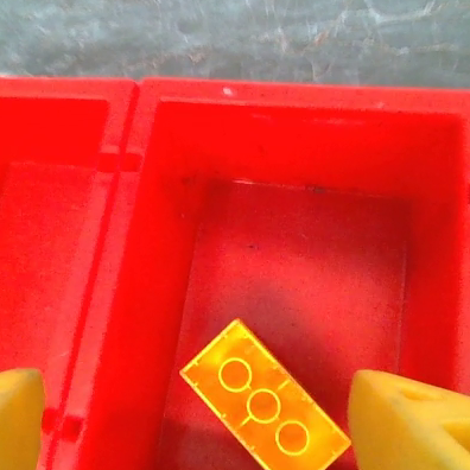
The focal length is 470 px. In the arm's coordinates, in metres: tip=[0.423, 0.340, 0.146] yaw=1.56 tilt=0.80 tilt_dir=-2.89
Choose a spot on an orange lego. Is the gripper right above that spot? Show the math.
Orange lego: pixel (265, 406)
Spot straight below the gripper: (262, 380)
Offset right in the picture ≈ 0.000 m
Offset up in the picture ≈ -0.010 m
Picture right, in the arm's axes = (cos(yaw), sin(yaw)) = (cos(1.56), sin(1.56)) = (0.011, 1.000)
Picture up, in the arm's axes = (-sin(yaw), cos(yaw)) = (-1.000, 0.011)
Move = offset right × picture right + offset up × picture up = 0.000 × (0.011, 1.000) + (-0.010) × (-1.000, 0.011) = (0.010, 0.000) m
New position = tip + move = (0.423, 0.340) + (0.010, 0.000) = (0.433, 0.340) m
Distance to move = √(0.010² + 0.000²) = 0.010 m
Lined up (within 0.02 m)? 0.010 < 0.02, so yes
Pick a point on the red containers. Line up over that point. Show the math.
Red containers: pixel (129, 89)
Spot straight below the gripper: (262, 380)
Offset right in the picture ≈ -0.037 m
Offset up in the picture ≈ 0.105 m
Picture right, in the arm's axes = (cos(yaw), sin(yaw)) = (cos(1.56), sin(1.56)) = (0.011, 1.000)
Picture up, in the arm's axes = (-sin(yaw), cos(yaw)) = (-1.000, 0.011)
Move = offset right × picture right + offset up × picture up = -0.037 × (0.011, 1.000) + 0.105 × (-1.000, 0.011) = (-0.105, -0.036) m
New position = tip + move = (0.423, 0.340) + (-0.105, -0.036) = (0.318, 0.304) m
Distance to move = √((-0.105)² + (-0.036)²) = 0.111 m
Lined up to begin with (within 0.02 m)? 0.111 ≥ 0.02, so no
